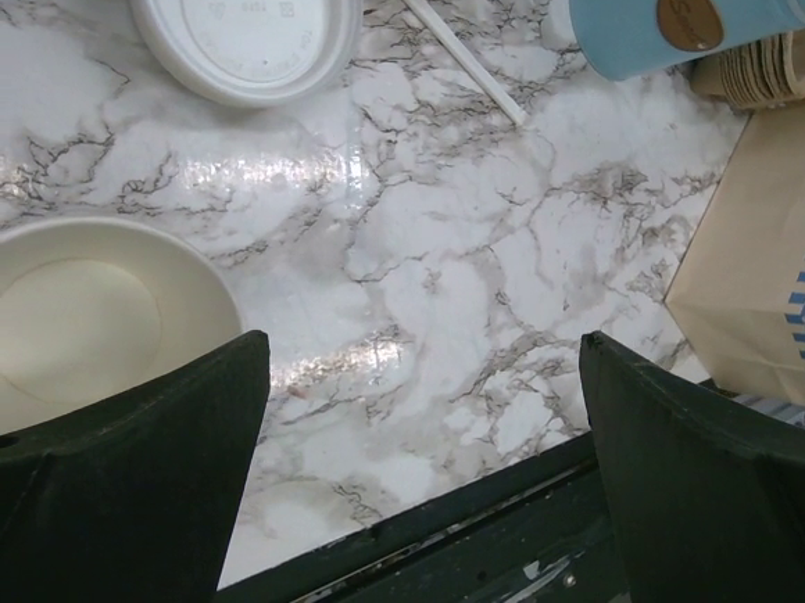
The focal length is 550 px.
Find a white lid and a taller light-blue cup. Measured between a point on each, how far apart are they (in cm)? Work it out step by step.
White lid: at (251, 20), depth ≈ 23.7 cm
Taller light-blue cup: at (658, 3), depth ≈ 36.4 cm
Difference across the image ≈ 24.0 cm
Depth difference = 36.4 - 23.7 = 12.7 cm
Total distance = √(difference across the image² + depth difference²) = √(24.0² + 12.7²) = 27.2 cm
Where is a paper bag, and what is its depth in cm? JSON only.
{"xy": [779, 301], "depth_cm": 43.8}
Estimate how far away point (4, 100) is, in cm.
21.5
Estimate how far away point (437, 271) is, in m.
0.35
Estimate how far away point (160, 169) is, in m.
0.25
